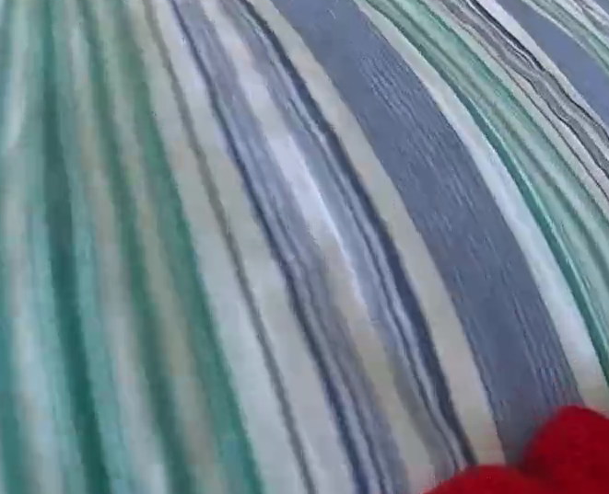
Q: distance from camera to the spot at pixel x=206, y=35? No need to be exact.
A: Looks like 285 mm.
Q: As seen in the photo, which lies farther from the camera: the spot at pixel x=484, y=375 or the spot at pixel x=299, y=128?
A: The spot at pixel x=299, y=128, by depth.
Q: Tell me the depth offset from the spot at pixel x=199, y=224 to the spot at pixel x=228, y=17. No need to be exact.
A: Something like 96 mm.
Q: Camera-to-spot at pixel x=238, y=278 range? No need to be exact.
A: 192 mm from the camera.
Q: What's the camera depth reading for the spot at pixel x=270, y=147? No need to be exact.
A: Depth: 234 mm.
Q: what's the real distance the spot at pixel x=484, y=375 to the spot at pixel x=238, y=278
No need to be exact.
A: Straight line: 91 mm.
